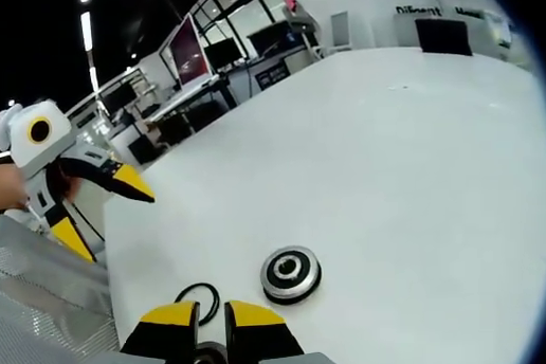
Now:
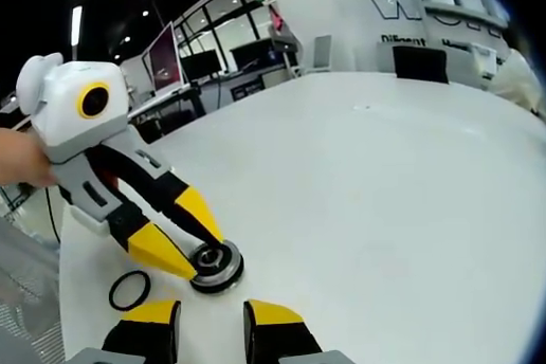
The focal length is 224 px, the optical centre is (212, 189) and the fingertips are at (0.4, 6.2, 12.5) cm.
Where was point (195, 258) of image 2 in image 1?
[268, 271]
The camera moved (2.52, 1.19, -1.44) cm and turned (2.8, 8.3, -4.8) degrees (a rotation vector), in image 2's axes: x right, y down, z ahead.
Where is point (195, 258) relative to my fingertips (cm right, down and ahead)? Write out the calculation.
Match in image 1: (268, 271)
Lens distortion: too large to triangulate
Depth ≈ 15.8 cm
Right of the camera ≈ -1.3 cm
Down from the camera ≈ 5.1 cm
From the fingertips = (right, down, depth) − fingertips = (-1.3, 5.1, 15.8) − (0.4, 6.2, 12.5) = (-1.7, -1.1, 3.3) cm
Between the fingers? no
